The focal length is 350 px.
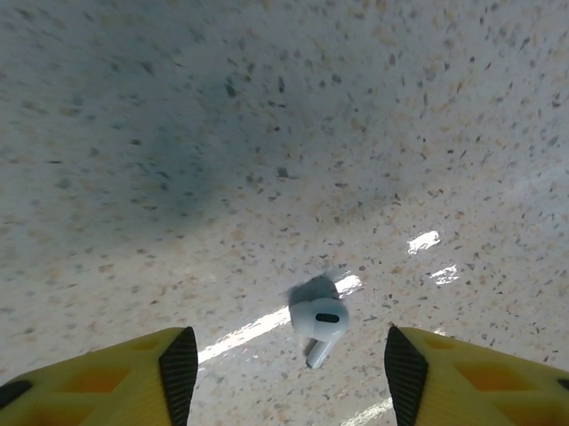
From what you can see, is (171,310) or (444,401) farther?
(171,310)

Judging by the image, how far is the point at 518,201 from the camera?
0.427 feet

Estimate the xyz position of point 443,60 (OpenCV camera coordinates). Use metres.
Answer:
(0.052, -0.051, 0.114)

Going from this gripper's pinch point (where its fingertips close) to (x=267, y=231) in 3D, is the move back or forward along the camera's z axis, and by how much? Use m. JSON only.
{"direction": "forward", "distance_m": 0.031}

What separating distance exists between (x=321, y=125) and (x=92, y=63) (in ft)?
0.241

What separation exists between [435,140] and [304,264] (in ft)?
0.210

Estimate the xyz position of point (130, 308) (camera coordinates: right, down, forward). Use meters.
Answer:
(-0.057, 0.034, 0.127)

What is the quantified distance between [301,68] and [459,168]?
0.066 m

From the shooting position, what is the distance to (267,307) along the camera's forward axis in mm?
132

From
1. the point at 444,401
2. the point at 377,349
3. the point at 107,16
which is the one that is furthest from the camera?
the point at 377,349

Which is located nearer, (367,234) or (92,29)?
(92,29)

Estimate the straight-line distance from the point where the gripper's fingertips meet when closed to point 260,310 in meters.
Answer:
0.041

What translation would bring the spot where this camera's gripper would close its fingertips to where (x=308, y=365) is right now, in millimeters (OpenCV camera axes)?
(8, 25, 47)

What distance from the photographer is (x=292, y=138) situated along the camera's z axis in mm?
116

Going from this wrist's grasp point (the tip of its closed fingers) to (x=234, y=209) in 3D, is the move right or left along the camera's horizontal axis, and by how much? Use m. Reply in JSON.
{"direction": "left", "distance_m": 0.019}

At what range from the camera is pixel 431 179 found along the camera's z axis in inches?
4.91

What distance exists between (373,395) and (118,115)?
14.7 cm

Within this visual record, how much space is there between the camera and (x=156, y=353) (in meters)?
0.074

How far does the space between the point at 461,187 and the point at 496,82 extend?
3.7 centimetres

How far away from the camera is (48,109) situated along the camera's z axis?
10.7 cm

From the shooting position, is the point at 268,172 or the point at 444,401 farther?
the point at 268,172

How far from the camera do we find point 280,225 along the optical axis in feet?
0.407

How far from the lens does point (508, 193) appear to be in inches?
5.07

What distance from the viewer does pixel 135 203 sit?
117 millimetres

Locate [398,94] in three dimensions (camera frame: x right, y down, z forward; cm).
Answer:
(3.8, -4.1, 11.5)

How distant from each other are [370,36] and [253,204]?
0.066m

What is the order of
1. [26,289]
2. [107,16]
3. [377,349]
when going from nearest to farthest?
[107,16] < [26,289] < [377,349]
